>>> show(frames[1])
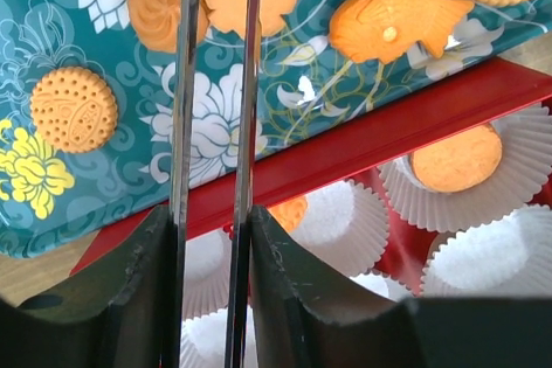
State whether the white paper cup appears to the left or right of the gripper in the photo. right
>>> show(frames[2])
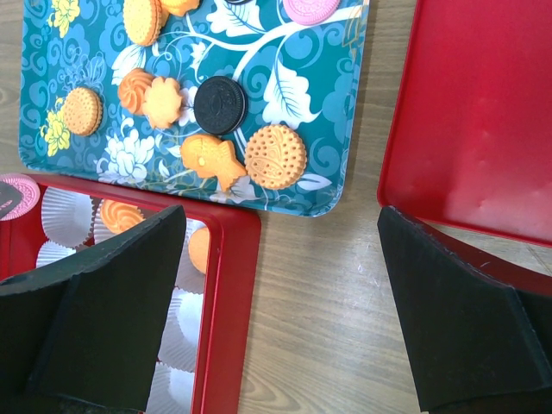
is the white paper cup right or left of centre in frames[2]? left
